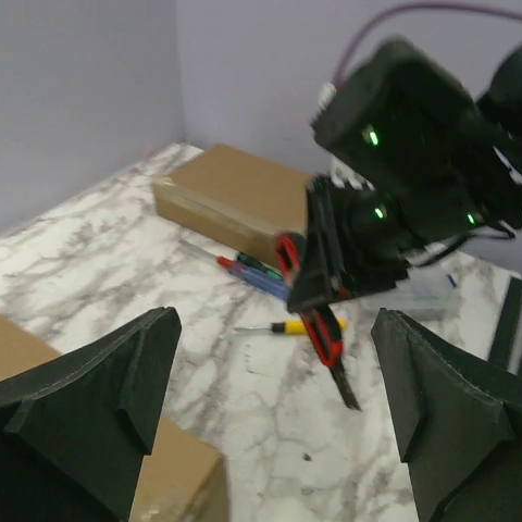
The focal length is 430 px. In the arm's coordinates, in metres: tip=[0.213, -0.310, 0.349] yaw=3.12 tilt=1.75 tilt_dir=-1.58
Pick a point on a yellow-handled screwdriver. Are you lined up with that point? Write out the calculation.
Yellow-handled screwdriver: pixel (289, 326)
Going straight down, the gripper lands: below the image
Gap right in the image ≈ 0.028 m
Gap up in the image ≈ 0.274 m
Image right, in the arm's axes = (cos(yaw), sin(yaw)) = (cos(3.12), sin(3.12)) = (-1.000, 0.022)
Image up, in the arm's axes = (-sin(yaw), cos(yaw)) = (-0.022, -1.000)
Move = gap right * image right + gap up * image up = 0.028 * (-1.000, 0.022) + 0.274 * (-0.022, -1.000) = (-0.034, -0.273) m
New position = tip + move = (0.213, -0.310) + (-0.034, -0.273) = (0.179, -0.583) m
Distance to move = sqrt((-0.034)^2 + (-0.273)^2) = 0.275 m
Lined up (within 0.02 m)? 0.275 >= 0.02, so no
